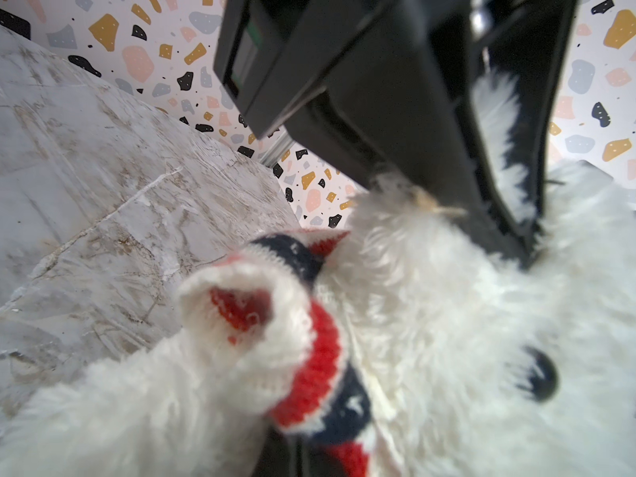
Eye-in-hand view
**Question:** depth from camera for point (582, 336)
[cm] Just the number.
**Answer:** 7.7

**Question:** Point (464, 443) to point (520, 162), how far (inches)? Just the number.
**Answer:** 2.8

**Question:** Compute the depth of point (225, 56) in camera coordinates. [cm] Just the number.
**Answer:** 7.6

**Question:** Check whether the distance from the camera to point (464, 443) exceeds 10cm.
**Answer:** no

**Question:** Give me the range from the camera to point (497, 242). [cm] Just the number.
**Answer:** 7.8

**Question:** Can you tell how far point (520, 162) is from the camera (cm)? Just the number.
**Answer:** 8.0

